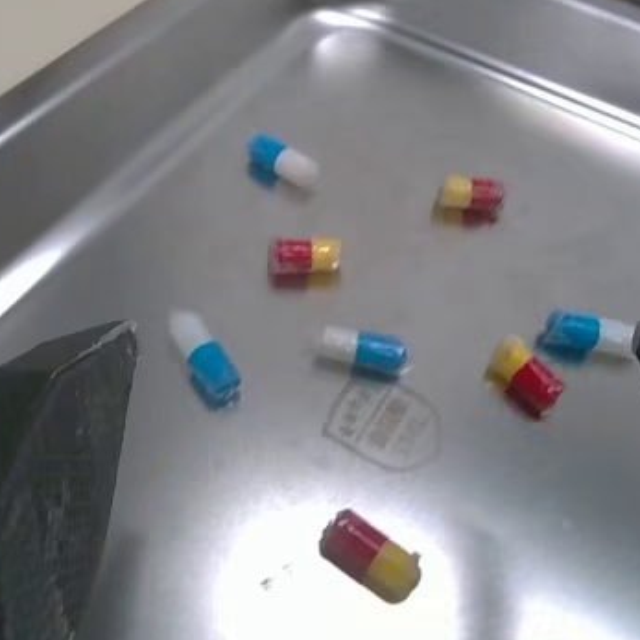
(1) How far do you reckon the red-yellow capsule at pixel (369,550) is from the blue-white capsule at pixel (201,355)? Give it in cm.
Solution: 5.0 cm
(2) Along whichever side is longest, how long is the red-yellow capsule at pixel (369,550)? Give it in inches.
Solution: 0.7 in
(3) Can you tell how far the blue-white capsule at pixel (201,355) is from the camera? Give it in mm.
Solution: 148 mm
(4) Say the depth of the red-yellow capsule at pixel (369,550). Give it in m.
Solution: 0.128 m
